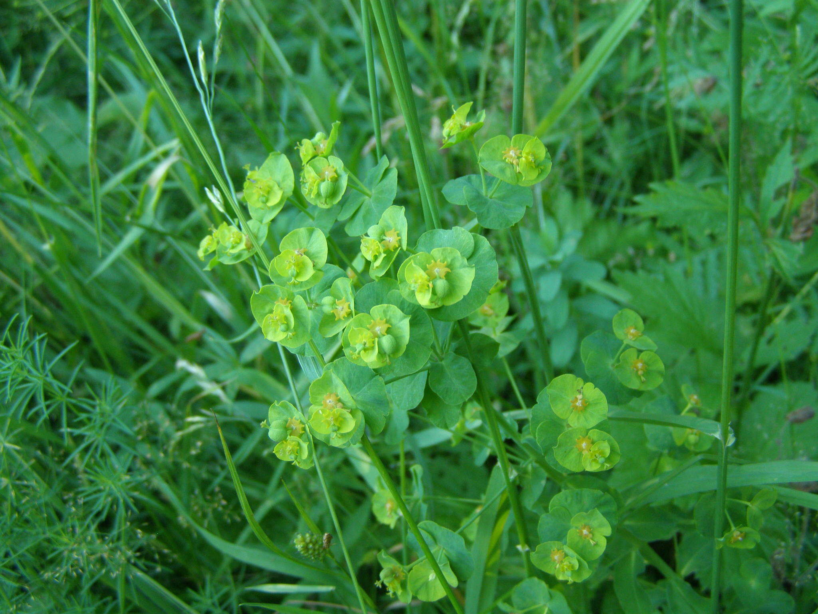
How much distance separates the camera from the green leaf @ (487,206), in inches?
7.9 in

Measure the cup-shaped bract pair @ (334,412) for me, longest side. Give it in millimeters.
19 mm

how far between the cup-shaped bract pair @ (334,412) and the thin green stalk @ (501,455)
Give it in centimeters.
4.7 cm

